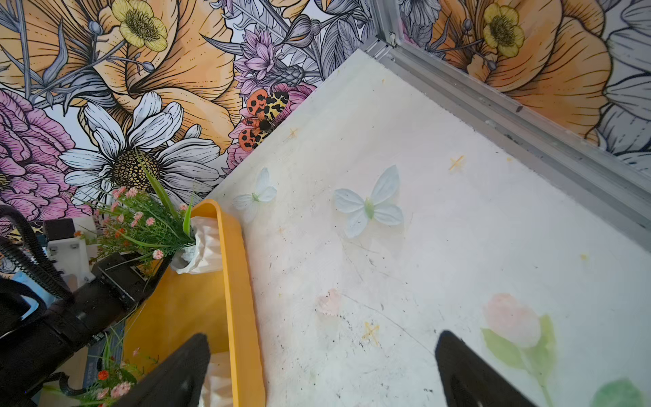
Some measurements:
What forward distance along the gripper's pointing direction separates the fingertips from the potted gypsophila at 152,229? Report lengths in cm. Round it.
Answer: 23 cm
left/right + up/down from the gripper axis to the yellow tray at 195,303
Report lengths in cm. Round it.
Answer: 24 cm to the left and 25 cm down
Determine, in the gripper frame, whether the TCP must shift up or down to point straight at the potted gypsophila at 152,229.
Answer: down
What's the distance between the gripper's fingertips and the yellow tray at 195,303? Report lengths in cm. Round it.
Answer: 43 cm
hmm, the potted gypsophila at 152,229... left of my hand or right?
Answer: left
